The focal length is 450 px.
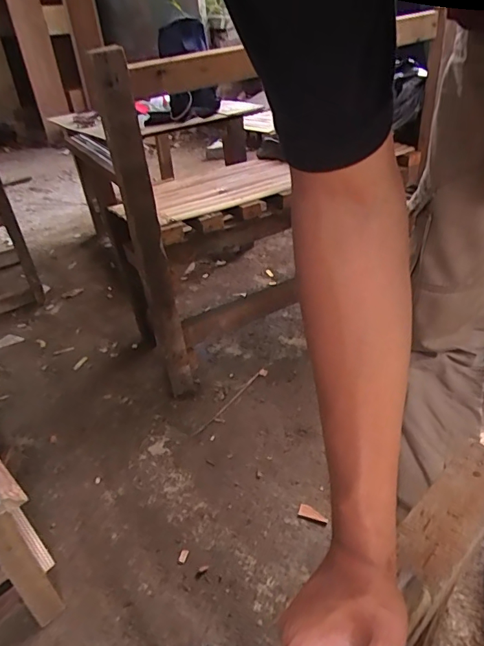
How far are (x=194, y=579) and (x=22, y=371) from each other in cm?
84.9

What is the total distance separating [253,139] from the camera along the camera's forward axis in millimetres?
2024

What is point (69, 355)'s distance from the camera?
1.381 m

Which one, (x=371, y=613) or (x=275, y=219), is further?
(x=275, y=219)

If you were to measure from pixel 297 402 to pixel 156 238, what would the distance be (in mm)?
532

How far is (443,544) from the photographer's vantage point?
0.396 metres

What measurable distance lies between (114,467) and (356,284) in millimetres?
887

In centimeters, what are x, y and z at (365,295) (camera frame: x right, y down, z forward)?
(8.3, -1.8, 30.3)

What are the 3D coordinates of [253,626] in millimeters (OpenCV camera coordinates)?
(19, 499, 742)

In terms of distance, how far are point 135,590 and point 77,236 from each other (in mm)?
1857

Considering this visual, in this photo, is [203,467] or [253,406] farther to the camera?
[253,406]

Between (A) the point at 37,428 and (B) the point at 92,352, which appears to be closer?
(A) the point at 37,428

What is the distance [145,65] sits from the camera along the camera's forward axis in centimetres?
84.9

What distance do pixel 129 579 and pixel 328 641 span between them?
25.46 inches

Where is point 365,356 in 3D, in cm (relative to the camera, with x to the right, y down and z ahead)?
(8.4, 2.3, 30.9)

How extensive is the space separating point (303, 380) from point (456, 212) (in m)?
0.743

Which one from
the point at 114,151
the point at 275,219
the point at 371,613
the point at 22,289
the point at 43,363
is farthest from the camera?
the point at 22,289

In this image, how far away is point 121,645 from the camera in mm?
735

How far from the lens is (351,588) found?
30.7cm

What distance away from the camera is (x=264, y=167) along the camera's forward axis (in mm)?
1314

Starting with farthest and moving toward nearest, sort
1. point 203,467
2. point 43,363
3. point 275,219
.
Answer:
point 43,363 > point 275,219 > point 203,467

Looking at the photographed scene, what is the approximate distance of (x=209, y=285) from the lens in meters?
1.675

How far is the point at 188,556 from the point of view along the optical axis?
84.7 cm
